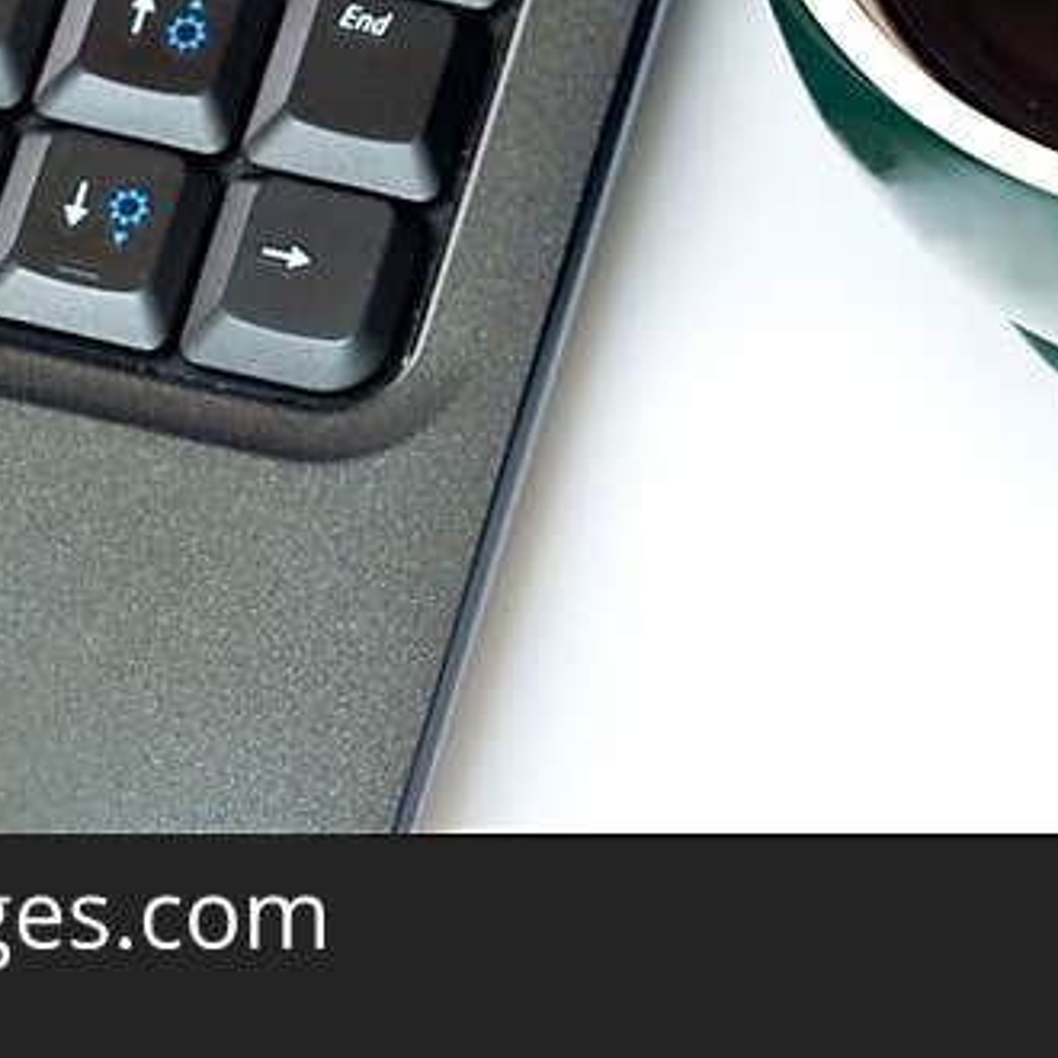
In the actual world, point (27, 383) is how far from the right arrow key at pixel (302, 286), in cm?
3cm

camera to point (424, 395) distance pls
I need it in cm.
Maybe 43cm.

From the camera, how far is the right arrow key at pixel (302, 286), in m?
I'd estimate 0.43m.

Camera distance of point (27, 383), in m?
It's roughly 0.44m from the lens.

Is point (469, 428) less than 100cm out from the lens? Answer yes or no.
Yes.

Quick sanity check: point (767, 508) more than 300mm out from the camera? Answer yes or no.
Yes.

